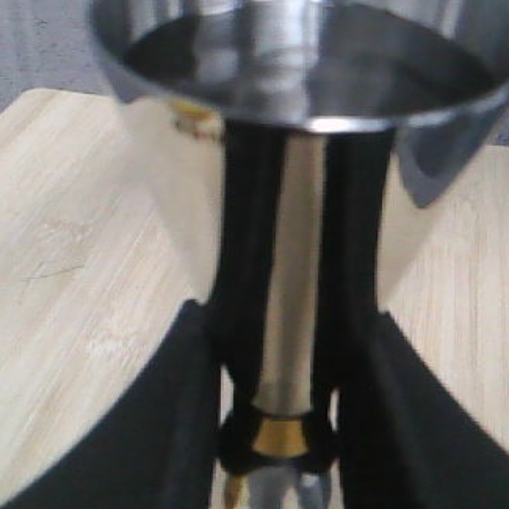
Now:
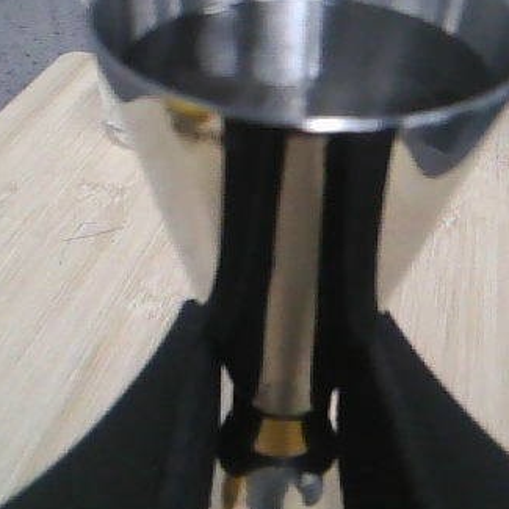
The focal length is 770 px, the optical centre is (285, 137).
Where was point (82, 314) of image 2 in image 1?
[41, 354]
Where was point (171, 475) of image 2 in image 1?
on the gripper
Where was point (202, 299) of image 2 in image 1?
on the gripper
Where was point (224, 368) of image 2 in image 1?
on the gripper
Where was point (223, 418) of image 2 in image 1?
on the gripper
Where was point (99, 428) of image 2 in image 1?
on the gripper
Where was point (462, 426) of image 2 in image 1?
on the gripper
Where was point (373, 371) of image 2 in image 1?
on the gripper
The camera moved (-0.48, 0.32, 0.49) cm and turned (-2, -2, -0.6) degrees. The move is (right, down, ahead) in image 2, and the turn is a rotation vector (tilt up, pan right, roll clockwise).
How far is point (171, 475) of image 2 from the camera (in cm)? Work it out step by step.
Same point in image 1: it moves with the camera, so can't triangulate
Depth by eye ≈ 7.0 cm
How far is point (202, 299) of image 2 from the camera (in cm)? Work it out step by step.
Same point in image 1: it moves with the camera, so can't triangulate
Depth by eye ≈ 9.3 cm
